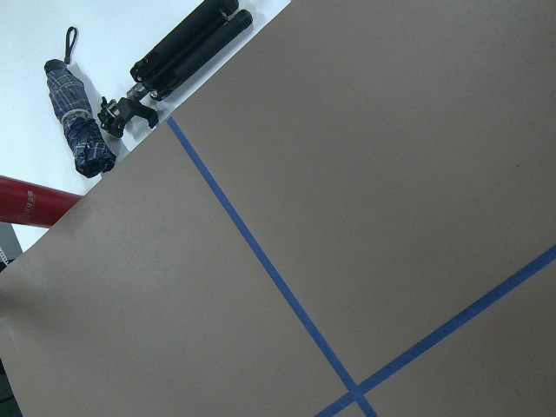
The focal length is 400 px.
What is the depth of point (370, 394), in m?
0.40
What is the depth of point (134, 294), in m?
0.51
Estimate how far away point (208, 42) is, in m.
0.62
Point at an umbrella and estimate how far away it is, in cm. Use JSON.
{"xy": [95, 160], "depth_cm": 63.8}
